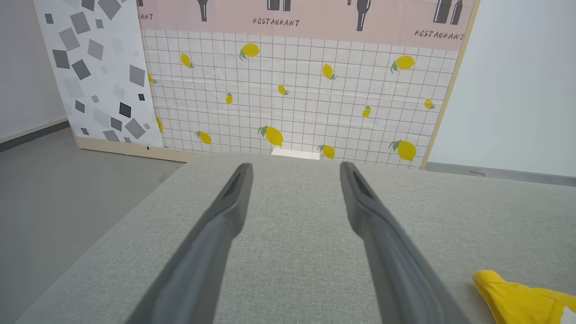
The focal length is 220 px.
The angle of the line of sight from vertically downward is 61°.
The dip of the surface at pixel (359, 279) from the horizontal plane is 0°.
